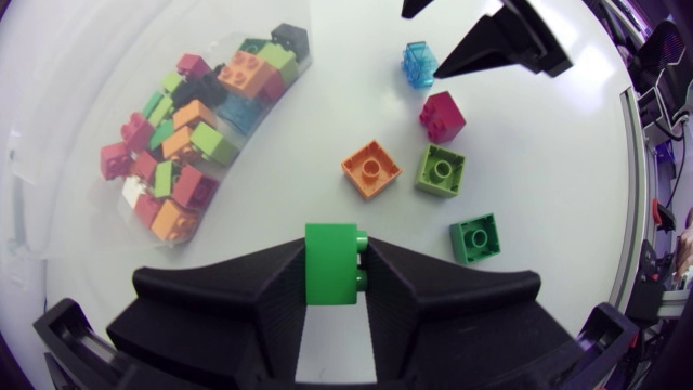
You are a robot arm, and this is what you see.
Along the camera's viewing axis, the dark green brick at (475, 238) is 16.3 centimetres out.
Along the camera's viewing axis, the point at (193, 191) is 16.8 centimetres out.
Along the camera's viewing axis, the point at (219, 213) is 19.8 centimetres out.
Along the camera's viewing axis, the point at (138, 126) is 9.4 centimetres out.
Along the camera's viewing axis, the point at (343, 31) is 23.9 centimetres out.
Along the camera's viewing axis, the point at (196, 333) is 3.6 centimetres out.
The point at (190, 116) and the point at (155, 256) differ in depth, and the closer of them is the point at (190, 116).
